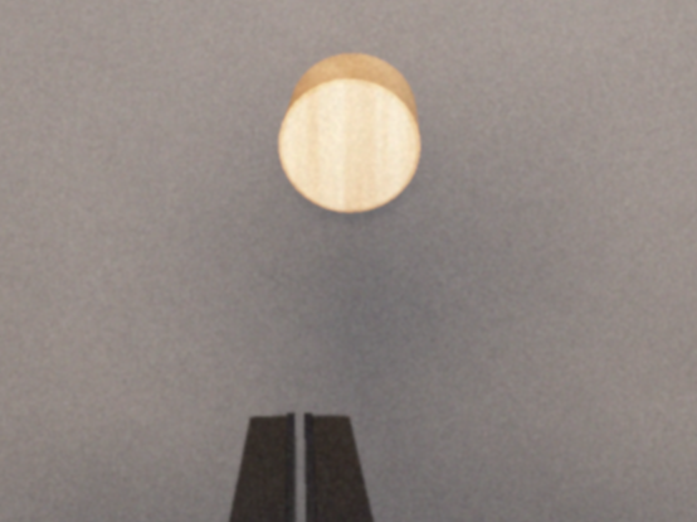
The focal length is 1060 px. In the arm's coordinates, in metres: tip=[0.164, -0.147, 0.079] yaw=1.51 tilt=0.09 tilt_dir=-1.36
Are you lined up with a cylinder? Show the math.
Cylinder: pixel (350, 133)
Where the gripper would land: (339, 141)
Gap right in the image ≈ 0.003 m
Gap up in the image ≈ 0.002 m
Image right, in the arm's axes = (cos(yaw), sin(yaw)) = (cos(1.51), sin(1.51)) = (0.061, 0.998)
Image up, in the arm's axes = (-sin(yaw), cos(yaw)) = (-0.998, 0.061)
Move = gap right × image right + gap up × image up = 0.003 × (0.061, 0.998) + 0.002 × (-0.998, 0.061) = (-0.002, 0.003) m
Goal = tip + move = (0.164, -0.147) + (-0.002, 0.003) = (0.162, -0.144) m
Length of the move = √((-0.002)² + 0.003²) = 0.004 m
Lined up (within 0.02 m)? 0.004 < 0.02, so yes
